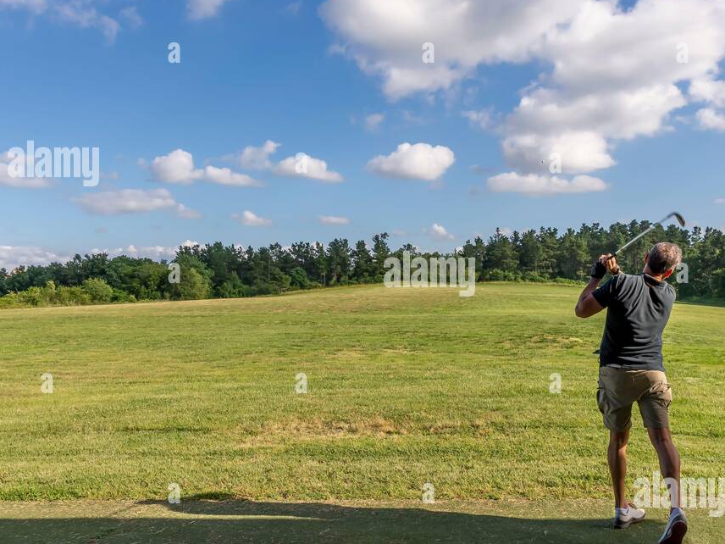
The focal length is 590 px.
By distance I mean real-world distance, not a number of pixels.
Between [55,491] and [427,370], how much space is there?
11096mm

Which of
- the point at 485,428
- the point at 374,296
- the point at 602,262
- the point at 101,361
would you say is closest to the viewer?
the point at 602,262

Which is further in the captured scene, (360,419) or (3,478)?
(360,419)

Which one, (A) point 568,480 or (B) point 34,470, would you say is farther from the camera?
(B) point 34,470

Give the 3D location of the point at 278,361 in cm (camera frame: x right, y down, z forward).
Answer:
(-291, 320, 2110)

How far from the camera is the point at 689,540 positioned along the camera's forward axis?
180 inches

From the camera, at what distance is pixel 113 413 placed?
12.6 meters

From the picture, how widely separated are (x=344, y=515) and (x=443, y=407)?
20.0ft

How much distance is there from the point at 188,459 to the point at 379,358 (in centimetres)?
1249

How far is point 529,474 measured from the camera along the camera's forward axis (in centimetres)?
704

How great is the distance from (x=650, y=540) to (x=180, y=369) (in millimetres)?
17070

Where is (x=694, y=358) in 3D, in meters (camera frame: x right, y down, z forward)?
(10.91, 2.81, 18.10)

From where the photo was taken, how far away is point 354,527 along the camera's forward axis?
5357 mm

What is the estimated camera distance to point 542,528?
16.7 ft

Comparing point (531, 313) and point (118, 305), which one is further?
point (118, 305)

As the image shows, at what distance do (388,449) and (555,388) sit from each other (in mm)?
5810

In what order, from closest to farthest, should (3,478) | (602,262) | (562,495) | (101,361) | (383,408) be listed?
(602,262), (562,495), (3,478), (383,408), (101,361)

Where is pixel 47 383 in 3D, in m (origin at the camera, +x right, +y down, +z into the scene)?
(-8.54, 3.11, 17.06)

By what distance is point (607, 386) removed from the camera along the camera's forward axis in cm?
489

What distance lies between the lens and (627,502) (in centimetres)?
530

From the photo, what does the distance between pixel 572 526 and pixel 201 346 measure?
2314cm

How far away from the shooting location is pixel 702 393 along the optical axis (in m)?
12.2

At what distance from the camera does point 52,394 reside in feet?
50.8
